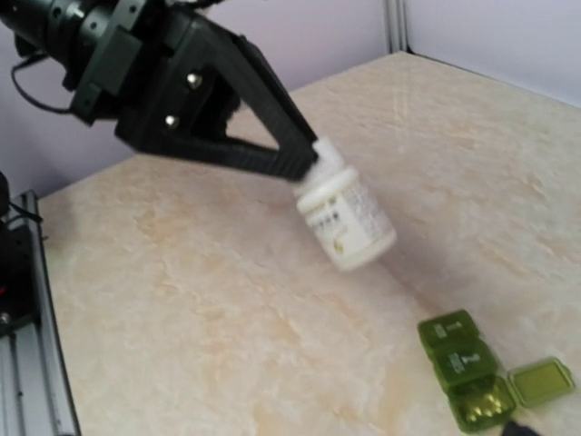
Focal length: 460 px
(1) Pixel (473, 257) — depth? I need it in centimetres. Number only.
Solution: 40.1
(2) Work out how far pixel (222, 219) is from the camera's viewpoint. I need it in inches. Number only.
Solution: 20.4
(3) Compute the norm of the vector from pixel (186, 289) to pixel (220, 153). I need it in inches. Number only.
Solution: 10.3
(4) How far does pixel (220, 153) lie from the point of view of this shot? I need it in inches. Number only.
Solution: 8.0
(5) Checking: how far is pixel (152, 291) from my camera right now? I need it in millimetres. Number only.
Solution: 443
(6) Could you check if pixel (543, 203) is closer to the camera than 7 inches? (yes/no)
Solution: No
